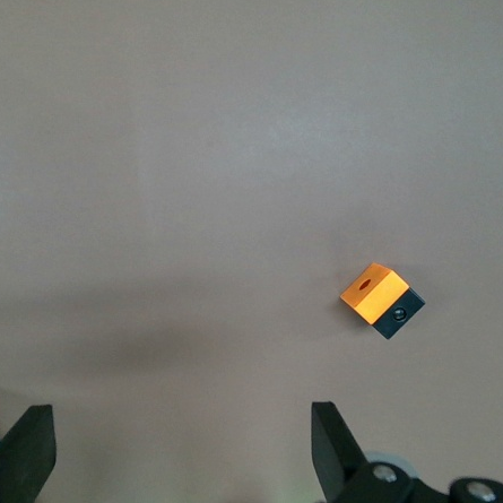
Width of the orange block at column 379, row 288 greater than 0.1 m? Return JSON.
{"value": false}
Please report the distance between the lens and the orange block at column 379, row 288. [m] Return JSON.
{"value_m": 0.57}
